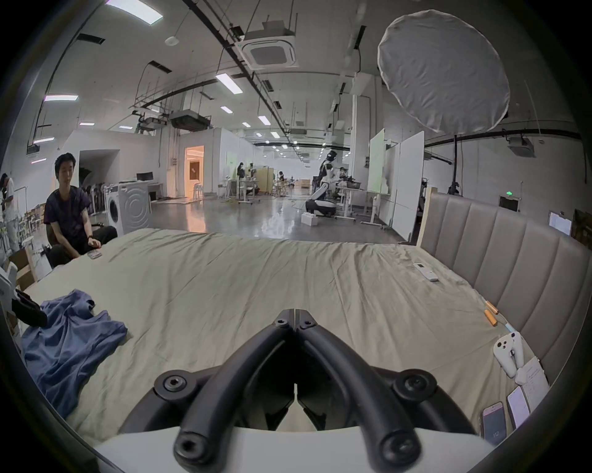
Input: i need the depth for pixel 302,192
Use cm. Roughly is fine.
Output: 667 cm
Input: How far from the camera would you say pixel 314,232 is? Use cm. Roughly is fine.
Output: 283 cm
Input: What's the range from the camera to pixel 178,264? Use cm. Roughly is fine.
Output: 58 cm
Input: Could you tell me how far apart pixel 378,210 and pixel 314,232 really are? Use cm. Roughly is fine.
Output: 224 cm
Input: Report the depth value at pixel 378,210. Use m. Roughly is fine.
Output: 4.08 m
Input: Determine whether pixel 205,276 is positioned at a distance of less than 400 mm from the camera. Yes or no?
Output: no
